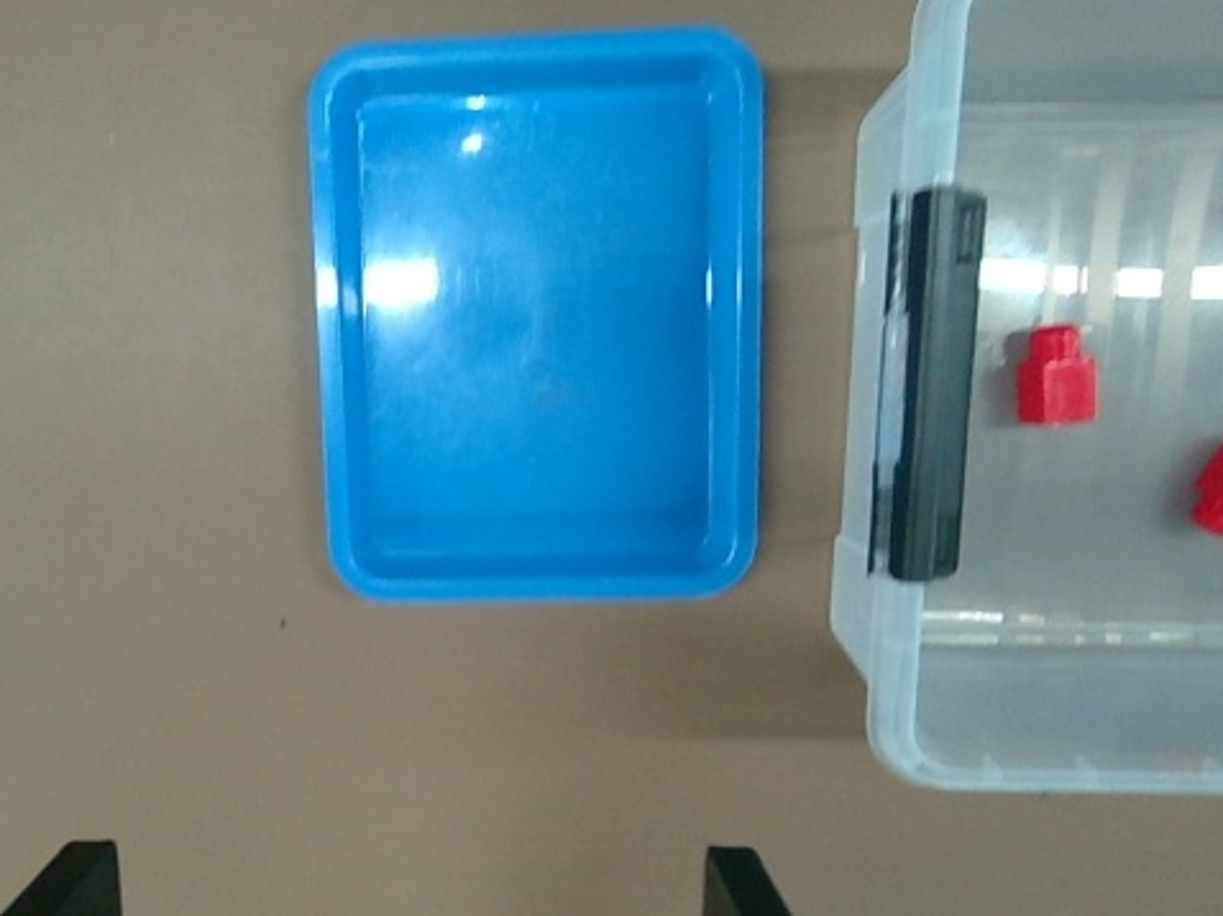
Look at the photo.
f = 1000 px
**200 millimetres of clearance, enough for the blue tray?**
No

